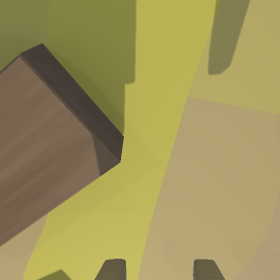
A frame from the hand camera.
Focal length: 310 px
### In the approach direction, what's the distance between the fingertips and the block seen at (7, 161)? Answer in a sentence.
Along the tool axis, the block seen at (7, 161) sits beyond the tool tip by 0.7 cm.

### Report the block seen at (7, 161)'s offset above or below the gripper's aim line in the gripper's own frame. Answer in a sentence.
Looking through the wrist camera, the vertical separation between the gripper's forward line and the block seen at (7, 161) is 3.7 cm up.

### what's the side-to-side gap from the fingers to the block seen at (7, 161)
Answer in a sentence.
The left-right offset of the block seen at (7, 161) with respect to the end effector is 4.6 cm left.

